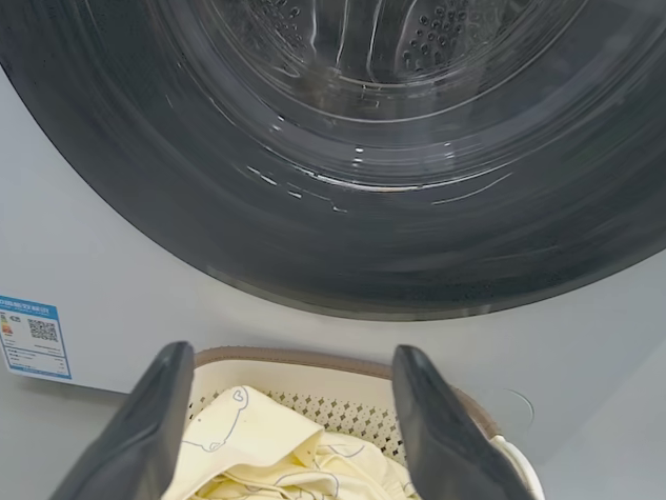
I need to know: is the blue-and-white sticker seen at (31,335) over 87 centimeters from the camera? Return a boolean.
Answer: false
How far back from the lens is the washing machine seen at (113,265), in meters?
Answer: 0.409 meters
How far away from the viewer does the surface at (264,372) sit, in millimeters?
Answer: 454 millimeters
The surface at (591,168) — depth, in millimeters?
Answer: 328 millimeters
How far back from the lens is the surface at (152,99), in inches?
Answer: 12.6 inches
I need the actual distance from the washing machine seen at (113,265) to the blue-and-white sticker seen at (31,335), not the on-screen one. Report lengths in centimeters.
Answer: 13.6 centimeters
